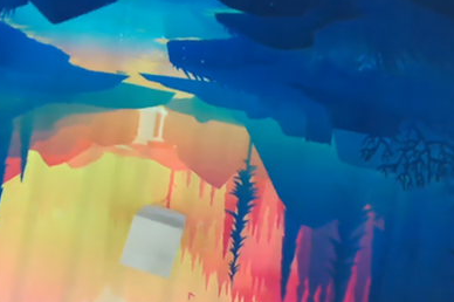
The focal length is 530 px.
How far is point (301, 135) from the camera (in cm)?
41.2
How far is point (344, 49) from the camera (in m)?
0.405
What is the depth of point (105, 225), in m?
0.425
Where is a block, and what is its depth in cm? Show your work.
Pixel: (158, 225)
Edges: (128, 231), (180, 247)
Span in pixels = sqrt((180 - 128)^2 + (247 - 231)^2) = 54 px
True span ≈ 3.1 cm
Depth = focal length * true span / span in pixels = 530 * 3.1 / 54 = 30.4 cm
